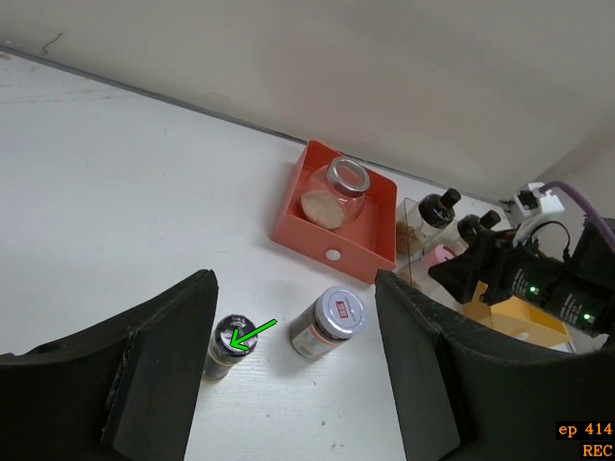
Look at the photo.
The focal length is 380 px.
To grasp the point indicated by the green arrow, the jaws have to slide left.
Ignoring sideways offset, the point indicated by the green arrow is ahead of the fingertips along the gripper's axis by 0.058 m.
